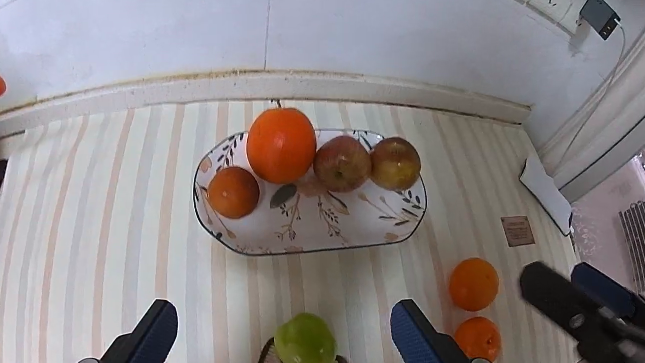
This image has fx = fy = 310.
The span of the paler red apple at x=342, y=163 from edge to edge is 6 centimetres.
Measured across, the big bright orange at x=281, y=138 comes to 7 centimetres.
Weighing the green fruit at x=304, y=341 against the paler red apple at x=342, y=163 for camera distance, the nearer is the green fruit.
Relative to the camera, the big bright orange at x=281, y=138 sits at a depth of 31 centimetres.
